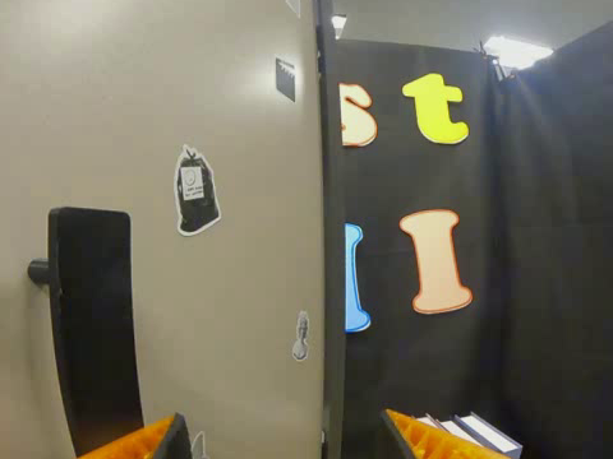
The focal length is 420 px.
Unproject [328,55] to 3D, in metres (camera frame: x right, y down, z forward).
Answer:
(0.027, -0.220, 0.419)

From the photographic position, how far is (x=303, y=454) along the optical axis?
13.70 inches

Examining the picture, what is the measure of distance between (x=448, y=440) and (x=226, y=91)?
255 millimetres

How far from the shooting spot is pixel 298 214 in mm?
357

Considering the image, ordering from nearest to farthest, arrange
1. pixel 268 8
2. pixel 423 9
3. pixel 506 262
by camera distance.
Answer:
pixel 268 8, pixel 506 262, pixel 423 9

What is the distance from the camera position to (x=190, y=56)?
0.222 meters

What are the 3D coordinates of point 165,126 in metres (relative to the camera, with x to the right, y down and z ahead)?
(-0.074, -0.062, 0.202)

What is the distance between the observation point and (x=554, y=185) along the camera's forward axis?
91.2 cm

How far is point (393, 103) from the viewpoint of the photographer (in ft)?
3.565

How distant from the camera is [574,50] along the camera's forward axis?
32.67 inches

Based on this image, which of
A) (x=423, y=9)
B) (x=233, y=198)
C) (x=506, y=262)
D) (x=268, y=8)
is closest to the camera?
(x=233, y=198)

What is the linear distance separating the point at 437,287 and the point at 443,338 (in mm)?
147

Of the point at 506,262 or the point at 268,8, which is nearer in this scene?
the point at 268,8

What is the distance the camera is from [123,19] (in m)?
0.169

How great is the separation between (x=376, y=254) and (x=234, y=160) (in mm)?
757

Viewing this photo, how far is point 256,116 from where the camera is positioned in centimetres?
29.4

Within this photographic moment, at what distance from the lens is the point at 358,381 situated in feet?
2.999

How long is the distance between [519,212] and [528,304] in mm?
275

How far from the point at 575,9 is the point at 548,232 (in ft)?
6.928

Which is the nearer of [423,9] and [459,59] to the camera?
[459,59]

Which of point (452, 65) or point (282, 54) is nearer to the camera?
point (282, 54)

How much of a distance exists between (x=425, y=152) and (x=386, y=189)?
17.6 centimetres

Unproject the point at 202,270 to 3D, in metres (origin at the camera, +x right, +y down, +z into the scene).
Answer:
(-0.059, 0.027, 0.226)
